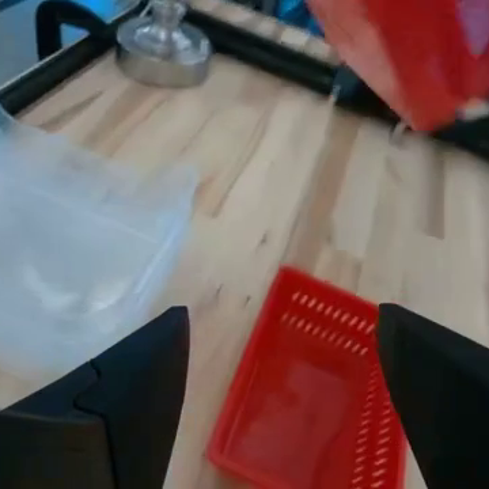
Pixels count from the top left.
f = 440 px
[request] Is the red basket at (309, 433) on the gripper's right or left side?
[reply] Right, that's it.
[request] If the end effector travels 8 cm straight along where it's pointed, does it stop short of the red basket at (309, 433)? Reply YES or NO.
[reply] YES
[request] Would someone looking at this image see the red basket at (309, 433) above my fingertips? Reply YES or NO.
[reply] NO.
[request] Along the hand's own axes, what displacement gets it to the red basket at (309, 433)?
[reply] You'd move 3.9 cm right, 18.5 cm down and 16.4 cm forward.
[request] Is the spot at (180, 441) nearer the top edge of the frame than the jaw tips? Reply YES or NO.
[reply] NO.
